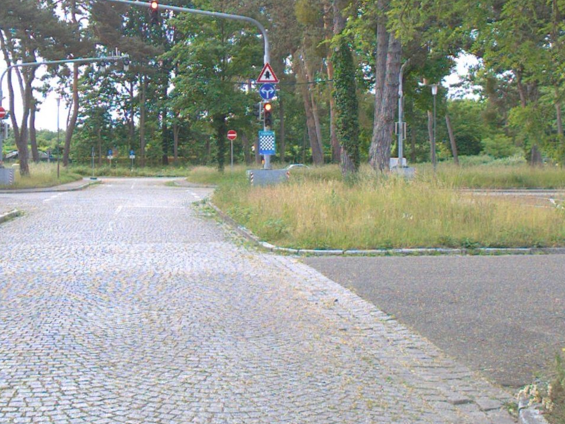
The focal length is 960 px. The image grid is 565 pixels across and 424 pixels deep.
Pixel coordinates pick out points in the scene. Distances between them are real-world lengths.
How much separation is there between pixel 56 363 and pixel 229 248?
997 centimetres

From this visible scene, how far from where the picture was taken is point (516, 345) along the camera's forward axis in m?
8.48

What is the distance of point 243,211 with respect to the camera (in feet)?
82.5

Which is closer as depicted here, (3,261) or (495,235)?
(3,261)

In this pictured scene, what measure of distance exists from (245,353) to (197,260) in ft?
22.6

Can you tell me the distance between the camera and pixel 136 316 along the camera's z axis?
9343 mm

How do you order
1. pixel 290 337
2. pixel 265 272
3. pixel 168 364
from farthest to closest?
pixel 265 272 → pixel 290 337 → pixel 168 364

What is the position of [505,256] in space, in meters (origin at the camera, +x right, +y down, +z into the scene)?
(3.59, 0.67, 16.02)

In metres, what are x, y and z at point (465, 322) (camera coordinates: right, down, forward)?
(1.74, 1.01, 9.48)

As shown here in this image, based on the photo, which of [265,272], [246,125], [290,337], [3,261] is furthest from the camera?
[246,125]

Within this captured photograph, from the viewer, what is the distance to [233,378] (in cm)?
684

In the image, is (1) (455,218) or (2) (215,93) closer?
(1) (455,218)

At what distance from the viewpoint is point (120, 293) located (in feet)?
35.9

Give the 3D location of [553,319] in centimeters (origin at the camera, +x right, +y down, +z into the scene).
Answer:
(259, 98, 961)

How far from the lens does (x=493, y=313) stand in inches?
393

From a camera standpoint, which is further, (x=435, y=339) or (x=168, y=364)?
(x=435, y=339)

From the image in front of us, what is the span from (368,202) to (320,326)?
11.2 metres

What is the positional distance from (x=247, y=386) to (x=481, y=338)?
285 cm

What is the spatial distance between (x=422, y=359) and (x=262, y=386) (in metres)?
1.90

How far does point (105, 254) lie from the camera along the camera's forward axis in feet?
50.2

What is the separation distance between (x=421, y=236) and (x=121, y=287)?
23.7ft

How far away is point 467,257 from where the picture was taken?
1554 cm

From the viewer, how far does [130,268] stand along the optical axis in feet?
43.8
